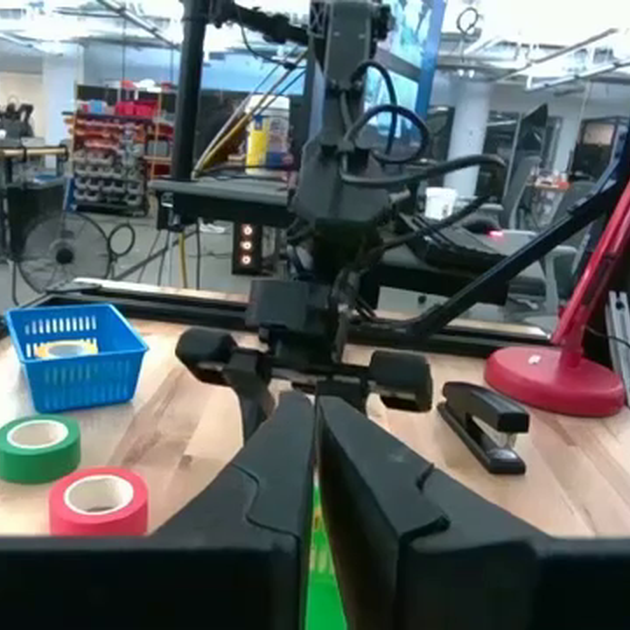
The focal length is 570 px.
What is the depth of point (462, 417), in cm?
51.2
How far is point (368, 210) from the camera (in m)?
0.37
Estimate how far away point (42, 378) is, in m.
0.48
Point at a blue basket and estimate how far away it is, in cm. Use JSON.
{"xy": [81, 382], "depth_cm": 49.5}
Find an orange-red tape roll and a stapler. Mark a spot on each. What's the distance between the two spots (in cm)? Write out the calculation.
Orange-red tape roll: pixel (102, 497), depth: about 37.5 cm
Stapler: pixel (478, 408), depth: about 48.4 cm
Difference across the image: about 29.4 cm
Depth difference = 48.4 - 37.5 = 10.9 cm
Straight-line distance = sqrt(difference across the image^2 + depth difference^2) = sqrt(29.4^2 + 10.9^2) = 31.4 cm
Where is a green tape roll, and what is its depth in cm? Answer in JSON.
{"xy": [39, 438], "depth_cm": 43.4}
